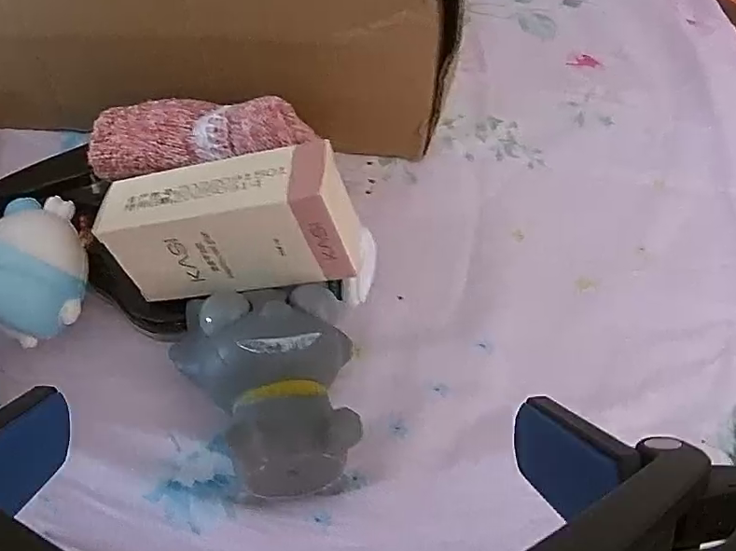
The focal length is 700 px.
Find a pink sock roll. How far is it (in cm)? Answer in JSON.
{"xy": [179, 135], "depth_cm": 23.7}
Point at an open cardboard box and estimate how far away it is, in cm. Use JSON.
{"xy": [149, 46], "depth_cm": 26.4}
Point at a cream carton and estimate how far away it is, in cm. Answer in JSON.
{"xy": [226, 222], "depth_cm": 20.8}
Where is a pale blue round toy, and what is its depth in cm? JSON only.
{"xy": [25, 279], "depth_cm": 22.6}
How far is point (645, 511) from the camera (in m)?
0.07
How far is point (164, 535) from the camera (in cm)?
20.8
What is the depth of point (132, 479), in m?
0.22
